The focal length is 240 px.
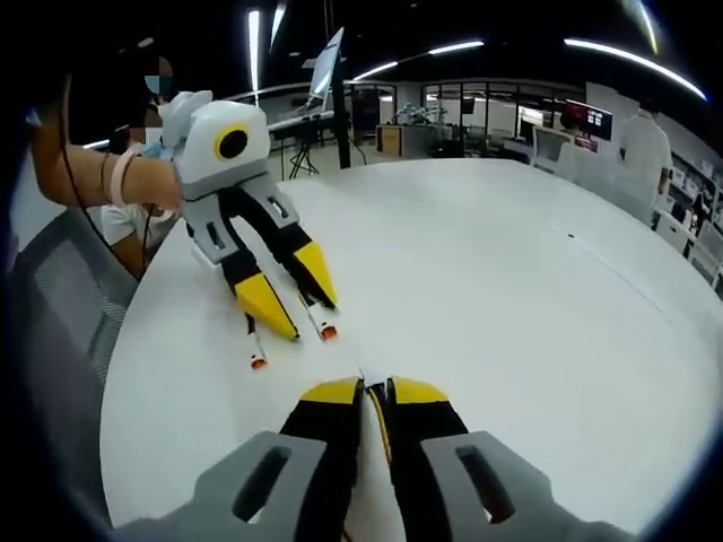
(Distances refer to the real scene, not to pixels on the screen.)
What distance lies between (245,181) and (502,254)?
0.254 meters

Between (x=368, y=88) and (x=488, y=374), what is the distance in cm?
668.3

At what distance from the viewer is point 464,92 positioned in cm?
408.7

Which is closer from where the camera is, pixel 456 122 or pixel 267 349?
pixel 267 349

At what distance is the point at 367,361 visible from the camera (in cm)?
13.9

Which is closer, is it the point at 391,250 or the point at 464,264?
the point at 464,264

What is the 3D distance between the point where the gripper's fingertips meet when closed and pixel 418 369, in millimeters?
18

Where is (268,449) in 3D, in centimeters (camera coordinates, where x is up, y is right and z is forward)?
(-5.0, -2.9, 5.0)

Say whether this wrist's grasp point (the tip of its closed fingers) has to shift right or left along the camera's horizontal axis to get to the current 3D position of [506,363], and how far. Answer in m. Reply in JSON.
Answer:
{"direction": "right", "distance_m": 0.076}

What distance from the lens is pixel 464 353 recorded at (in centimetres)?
13.7

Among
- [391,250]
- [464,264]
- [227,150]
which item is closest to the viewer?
[227,150]

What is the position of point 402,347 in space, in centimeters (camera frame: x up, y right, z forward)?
(-4.6, 2.1, 14.6)

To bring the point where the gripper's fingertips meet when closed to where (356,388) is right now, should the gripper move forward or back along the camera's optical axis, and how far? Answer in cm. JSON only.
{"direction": "back", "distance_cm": 2.9}

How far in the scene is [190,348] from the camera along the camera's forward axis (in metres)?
0.142

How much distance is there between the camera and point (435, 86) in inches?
181.82

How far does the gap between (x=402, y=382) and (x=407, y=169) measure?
53.0 centimetres

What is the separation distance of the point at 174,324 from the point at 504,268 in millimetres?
320

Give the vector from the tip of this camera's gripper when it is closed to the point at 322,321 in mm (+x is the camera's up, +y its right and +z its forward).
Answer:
(23, -45, 35)

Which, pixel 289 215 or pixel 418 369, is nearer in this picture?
pixel 418 369

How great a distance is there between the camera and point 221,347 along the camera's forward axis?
0.479 feet

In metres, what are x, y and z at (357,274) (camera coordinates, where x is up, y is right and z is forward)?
(0.000, -0.011, 0.209)

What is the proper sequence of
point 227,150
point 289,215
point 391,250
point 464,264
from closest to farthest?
point 227,150 < point 289,215 < point 464,264 < point 391,250

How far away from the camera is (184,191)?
125 millimetres

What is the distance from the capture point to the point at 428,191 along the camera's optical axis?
1.285ft

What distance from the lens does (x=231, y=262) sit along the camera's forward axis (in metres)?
0.137

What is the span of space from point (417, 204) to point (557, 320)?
0.251 metres

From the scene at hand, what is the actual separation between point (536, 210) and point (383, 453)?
0.422 metres
